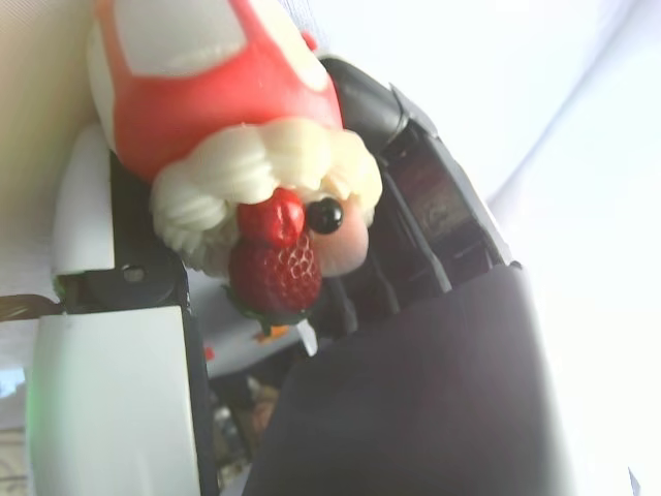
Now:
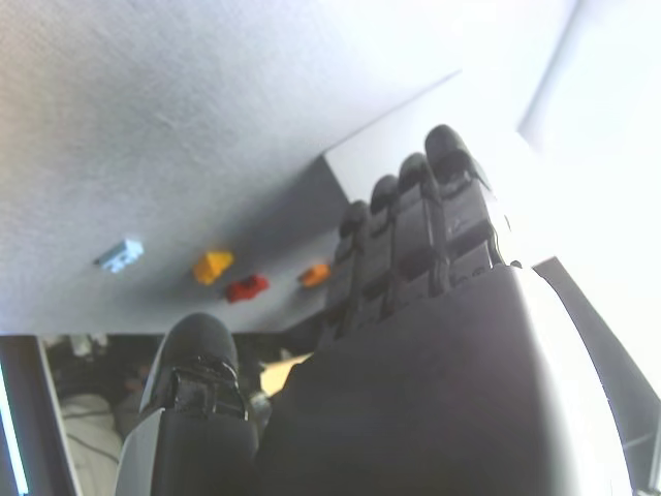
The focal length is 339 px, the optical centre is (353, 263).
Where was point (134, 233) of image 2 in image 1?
[9, 362]
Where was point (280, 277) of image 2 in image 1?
[228, 342]
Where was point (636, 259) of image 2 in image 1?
[617, 341]
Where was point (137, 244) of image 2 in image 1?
[17, 371]
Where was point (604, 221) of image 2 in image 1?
[585, 299]
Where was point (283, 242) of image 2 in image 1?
[226, 321]
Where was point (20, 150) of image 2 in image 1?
out of view
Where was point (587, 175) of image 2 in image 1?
[570, 252]
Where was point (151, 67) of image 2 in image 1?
out of view
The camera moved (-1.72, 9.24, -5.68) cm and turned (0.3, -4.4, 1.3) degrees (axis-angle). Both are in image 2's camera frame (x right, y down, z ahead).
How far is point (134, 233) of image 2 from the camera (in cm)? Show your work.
Match in image 1: (9, 362)
Lens distortion: too large to triangulate
Depth by eye ≈ 27.8 cm
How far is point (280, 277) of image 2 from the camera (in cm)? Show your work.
Match in image 1: (228, 342)
Lens distortion: small
Corrected for the turn = (228, 342) rotated by (-0.3, 4.4, -1.3) degrees = (258, 344)
Parallax in y = 344 − 277 = 67 px
Pixels from centre = 344 − 263 = 81 px
Depth = (focal length × move down − pixels from centre × move ahead) / parallax = (339 × 9.24 − 81 × (-5.68)) / 67 = (3132.36 − (-460.08)) / 67 = 3592.44 / 67 = 53.6 cm
